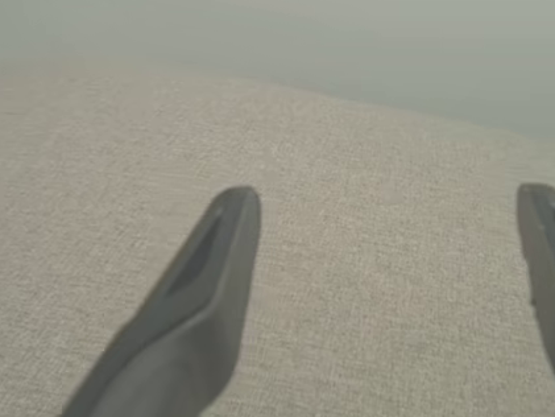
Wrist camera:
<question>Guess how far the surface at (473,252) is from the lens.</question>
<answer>about 31cm</answer>
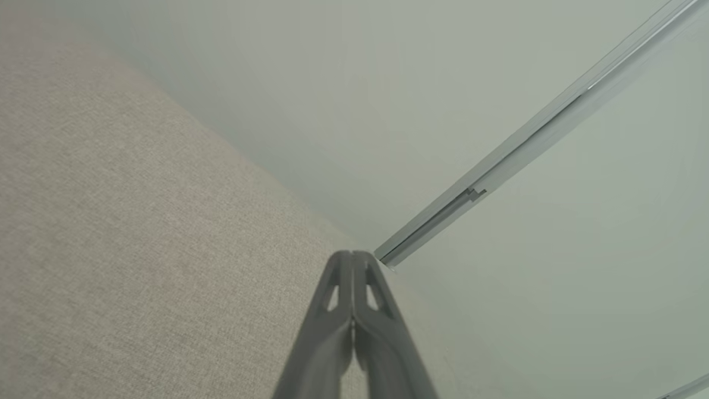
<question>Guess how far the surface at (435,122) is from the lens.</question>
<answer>about 69cm</answer>
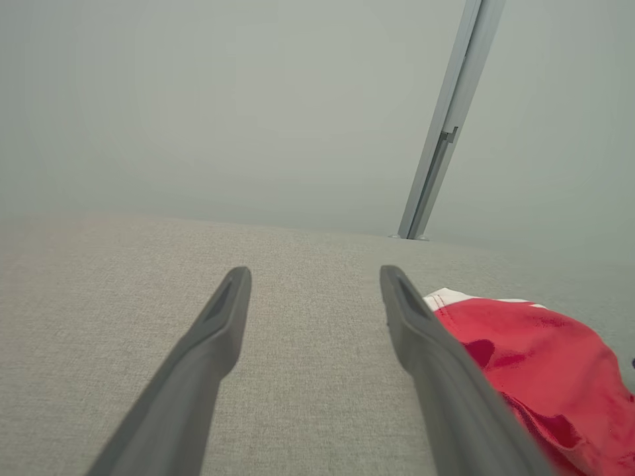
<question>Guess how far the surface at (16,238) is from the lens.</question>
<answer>about 33cm</answer>
